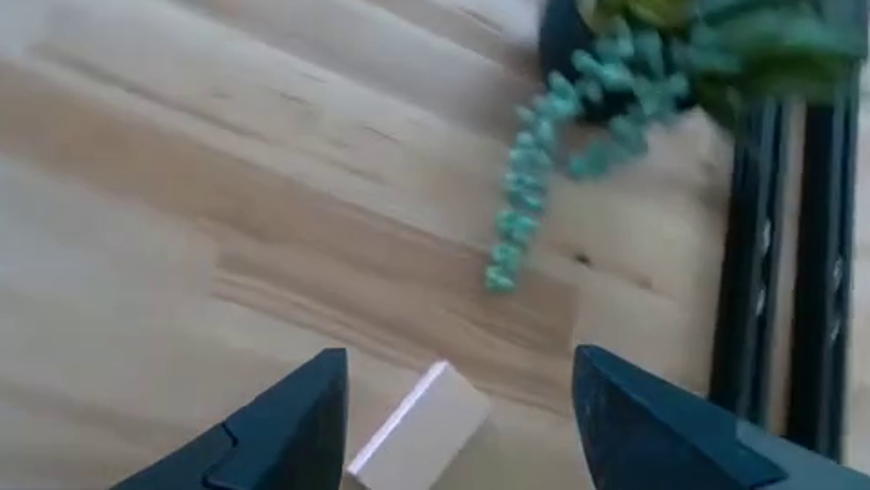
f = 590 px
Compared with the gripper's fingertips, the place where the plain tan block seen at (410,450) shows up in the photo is lower.
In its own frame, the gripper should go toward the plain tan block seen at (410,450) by 1 cm to the left and 10 cm down.
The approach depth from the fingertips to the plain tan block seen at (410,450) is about 11 cm.
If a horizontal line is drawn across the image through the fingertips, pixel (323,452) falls below it.
